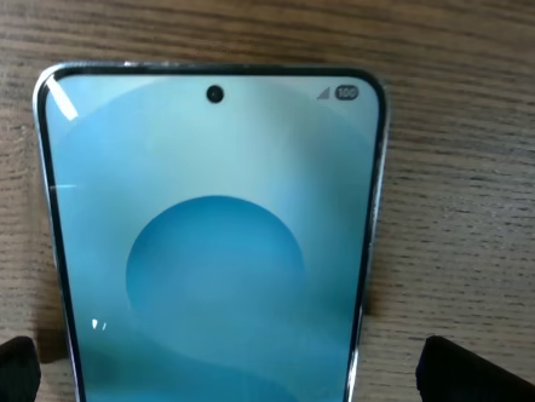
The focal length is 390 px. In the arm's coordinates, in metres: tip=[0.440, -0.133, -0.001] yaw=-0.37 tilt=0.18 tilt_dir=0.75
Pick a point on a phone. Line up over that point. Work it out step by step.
Phone: pixel (213, 161)
Where the gripper would land: (227, 349)
Error right in the image ≈ -0.003 m
Error up in the image ≈ 0.047 m
Image right, in the arm's axes = (cos(yaw), sin(yaw)) = (cos(-0.37), sin(-0.37)) = (0.932, -0.362)
Image up, in the arm's axes = (-sin(yaw), cos(yaw)) = (0.362, 0.932)
Move = error right × image right + error up × image up = -0.003 × (0.932, -0.362) + 0.047 × (0.362, 0.932) = (0.014, 0.045) m
Target = tip + move = (0.440, -0.133) + (0.014, 0.045) = (0.454, -0.088) m
Length of the move = √(0.014² + 0.045²) = 0.047 m
Lined up to begin with (within 0.02 m)? 0.047 ≥ 0.02, so no
